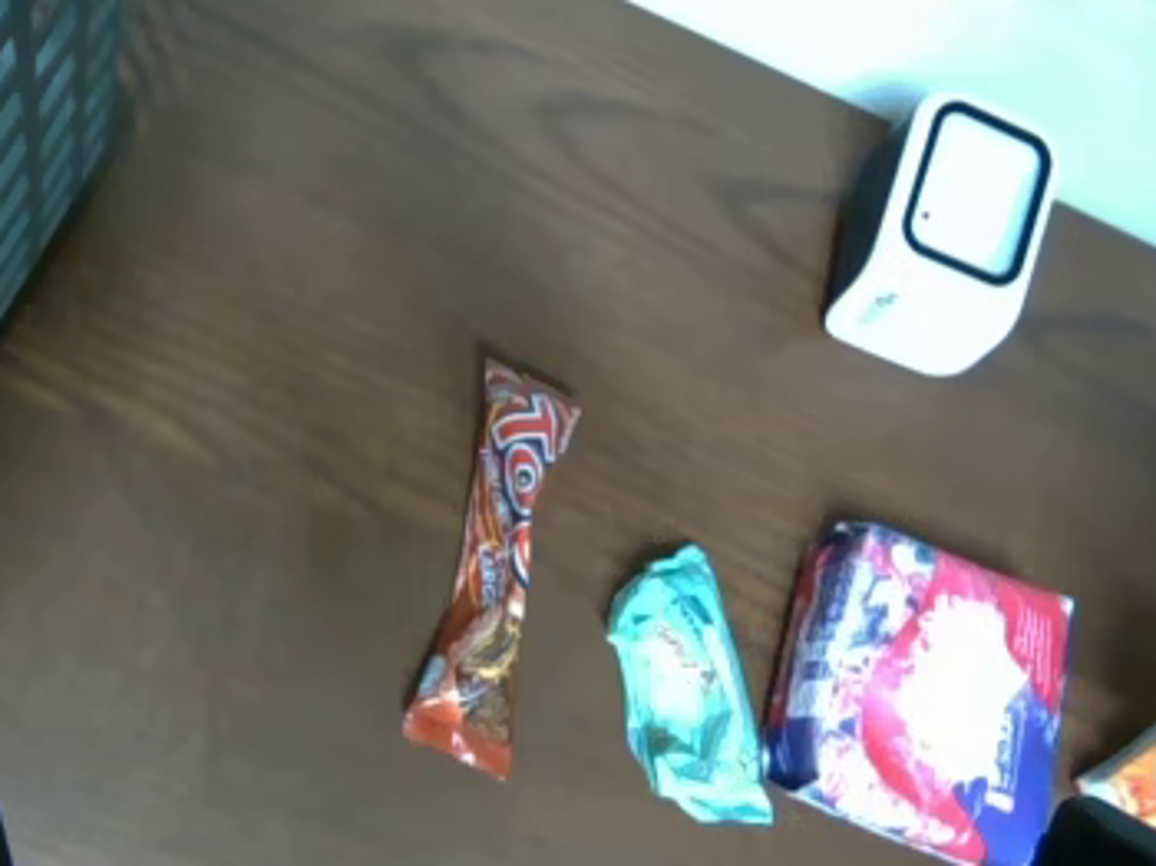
If a robot asked for the item further right, in the camera's view, chose wrongly, which did it take, the orange printed packet at pixel (x=457, y=722) or the snack packet at pixel (x=685, y=685)? -> the orange printed packet
If my eyes are on the orange printed packet at pixel (x=457, y=722) and I'm where the camera is, should I glance left or right to spot the snack packet at pixel (x=685, y=685)? -> right
